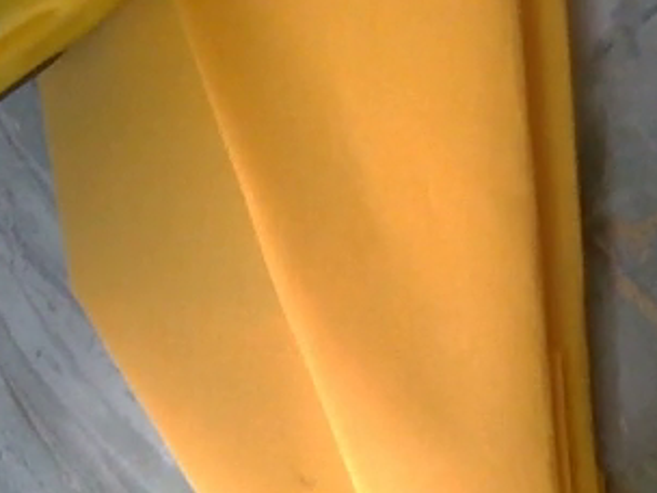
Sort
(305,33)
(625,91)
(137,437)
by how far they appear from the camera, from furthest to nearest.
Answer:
(137,437) → (305,33) → (625,91)

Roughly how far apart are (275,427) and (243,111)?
0.04 meters

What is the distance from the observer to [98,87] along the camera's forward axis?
4.99 inches

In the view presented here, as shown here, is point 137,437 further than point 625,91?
Yes

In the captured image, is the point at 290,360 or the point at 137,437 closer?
the point at 290,360

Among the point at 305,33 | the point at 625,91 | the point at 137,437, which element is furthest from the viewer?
the point at 137,437

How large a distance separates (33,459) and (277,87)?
0.12m

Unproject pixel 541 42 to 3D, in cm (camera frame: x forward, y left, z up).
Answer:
(7.0, -1.8, 1.7)

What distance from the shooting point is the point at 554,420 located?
0.239ft

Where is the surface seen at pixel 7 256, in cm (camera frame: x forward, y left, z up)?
(17.1, 6.2, -0.2)

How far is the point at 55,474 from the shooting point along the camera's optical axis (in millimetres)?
175

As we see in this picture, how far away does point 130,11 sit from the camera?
0.375ft

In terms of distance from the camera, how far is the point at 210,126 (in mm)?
107

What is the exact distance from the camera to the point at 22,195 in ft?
0.52

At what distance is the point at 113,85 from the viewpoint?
0.405ft

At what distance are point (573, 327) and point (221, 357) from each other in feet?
0.19

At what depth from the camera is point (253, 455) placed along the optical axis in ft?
0.38

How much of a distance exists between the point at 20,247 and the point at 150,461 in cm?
5.1

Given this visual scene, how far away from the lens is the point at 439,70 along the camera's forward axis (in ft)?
0.25

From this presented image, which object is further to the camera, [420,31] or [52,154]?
[52,154]

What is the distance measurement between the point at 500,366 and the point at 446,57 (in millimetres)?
28

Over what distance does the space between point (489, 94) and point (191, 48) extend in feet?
0.15

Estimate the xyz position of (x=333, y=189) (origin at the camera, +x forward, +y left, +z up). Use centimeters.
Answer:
(9.0, -0.1, 0.6)
